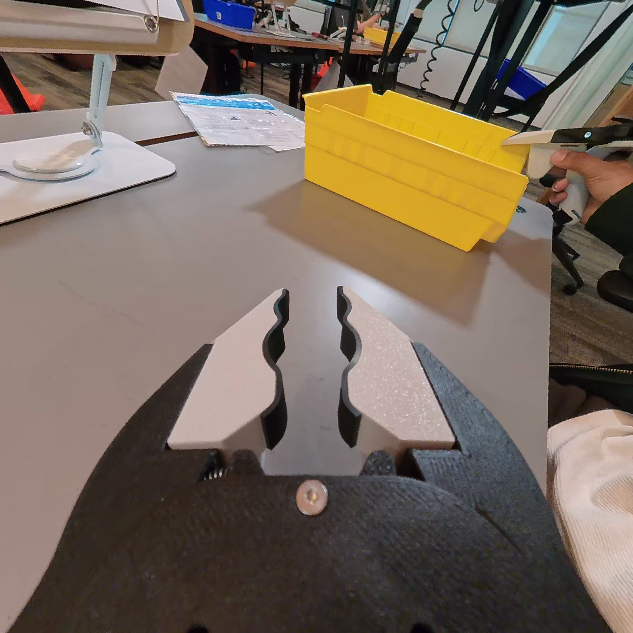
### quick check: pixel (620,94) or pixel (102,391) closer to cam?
Pretty sure it's pixel (102,391).

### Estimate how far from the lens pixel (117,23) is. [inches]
It's 8.9in away.

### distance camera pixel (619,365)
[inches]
It's about 11.7in away.

